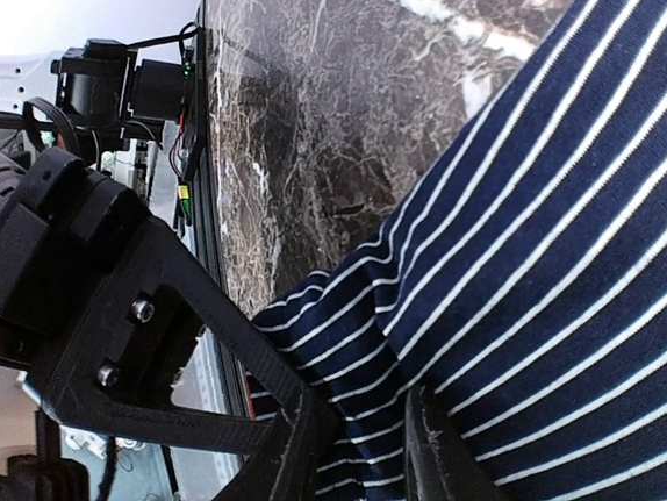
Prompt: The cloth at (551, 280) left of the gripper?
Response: No

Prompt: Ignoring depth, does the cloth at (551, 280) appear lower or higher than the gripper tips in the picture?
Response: Higher

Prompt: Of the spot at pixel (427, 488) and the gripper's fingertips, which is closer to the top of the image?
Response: The gripper's fingertips

